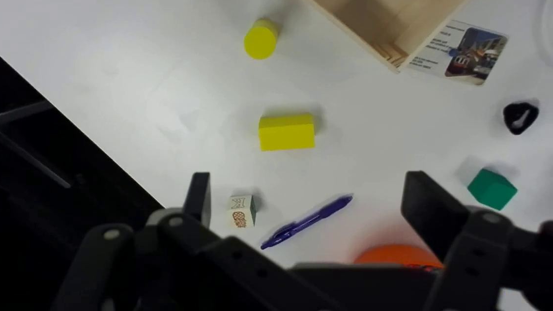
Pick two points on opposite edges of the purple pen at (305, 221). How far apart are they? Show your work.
Real size: about 13.9 cm
Edge pixels: (261, 245), (352, 196)
Size in the image = sqrt((352 - 261)^2 + (245 - 196)^2) = 103 px
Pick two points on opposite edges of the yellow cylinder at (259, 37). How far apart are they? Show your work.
Real size: about 2.8 cm
Edge pixels: (249, 30), (274, 48)
Size in the image = sqrt((274 - 249)^2 + (48 - 30)^2) = 31 px
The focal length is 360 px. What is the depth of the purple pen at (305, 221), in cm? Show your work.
Distance = focal length * real size / size in the image = 360 * 13.9 / 103 = 48.6 cm
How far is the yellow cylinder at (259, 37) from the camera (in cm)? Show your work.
Distance = focal length * real size / size in the image = 360 * 2.8 / 31 = 32.5 cm
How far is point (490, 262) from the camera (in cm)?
8.8
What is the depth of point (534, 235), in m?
0.11
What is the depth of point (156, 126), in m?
0.43
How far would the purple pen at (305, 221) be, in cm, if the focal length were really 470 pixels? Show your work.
Distance = focal length * real size / size in the image = 470 * 13.9 / 103 = 63.4 cm
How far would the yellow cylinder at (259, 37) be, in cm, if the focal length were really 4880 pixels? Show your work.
Distance = focal length * real size / size in the image = 4880 * 2.8 / 31 = 440.8 cm
